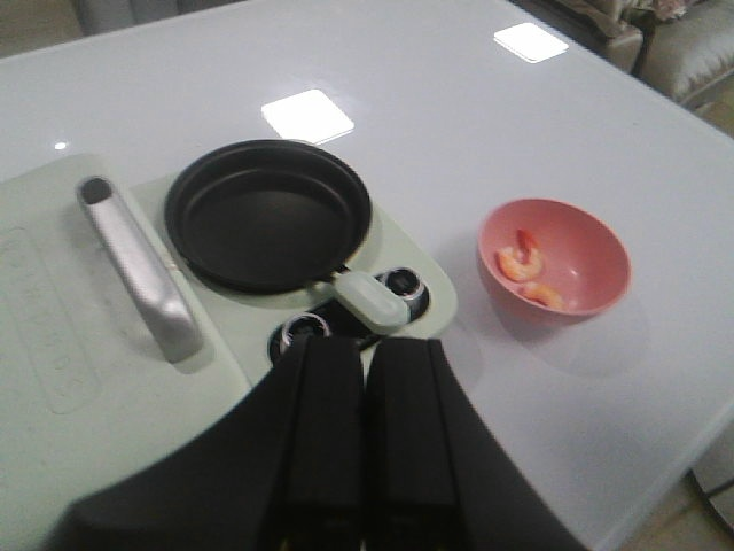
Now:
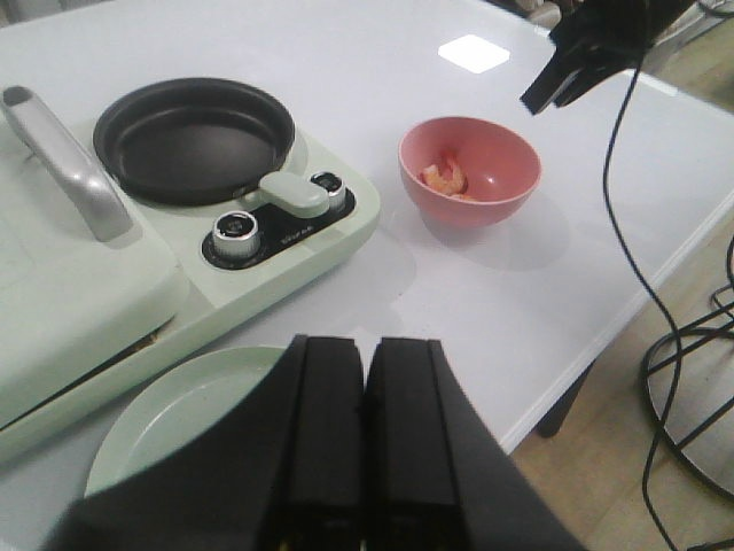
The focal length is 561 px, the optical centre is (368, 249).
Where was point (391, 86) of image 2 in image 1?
[465, 138]
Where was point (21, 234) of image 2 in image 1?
[90, 345]
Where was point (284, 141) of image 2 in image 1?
[361, 225]
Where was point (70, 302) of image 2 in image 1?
[137, 435]
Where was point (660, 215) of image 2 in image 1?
out of view
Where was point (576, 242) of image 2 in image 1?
[659, 349]
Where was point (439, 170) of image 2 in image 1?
[515, 252]
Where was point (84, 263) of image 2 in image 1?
[153, 387]
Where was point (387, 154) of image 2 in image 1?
[458, 222]
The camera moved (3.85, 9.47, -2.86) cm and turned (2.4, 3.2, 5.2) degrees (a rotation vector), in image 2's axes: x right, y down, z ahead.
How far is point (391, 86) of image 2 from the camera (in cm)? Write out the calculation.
In image 1: (465, 138)
Lens distortion: small
Corrected for the turn = (465, 138) rotated by (-2.4, -3.2, -5.2) degrees = (423, 156)
Parallax in y = 156 - 86 = 70 px
Pixels from centre = 156 - 249 = -93 px
Depth = (focal length * move down - pixels from centre * move ahead) / parallax = (561 * 9.47 - (-93) * (-2.86)) / 70 = (5312.67 - 265.98) / 70 = 5046.69 / 70 = 72.1 cm
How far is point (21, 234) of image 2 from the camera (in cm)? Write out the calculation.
In image 1: (90, 345)
Lens distortion: small
Corrected for the turn = (90, 345) rotated by (-2.4, -3.2, -5.2) degrees = (59, 400)
Parallax in y = 400 - 234 = 166 px
Pixels from centre = 400 - 249 = 151 px
Depth = (focal length * move down - pixels from centre * move ahead) / parallax = (561 * 9.47 - 151 * (-2.86)) / 166 = (5312.67 - (-431.86)) / 166 = 5744.53 / 166 = 34.6 cm
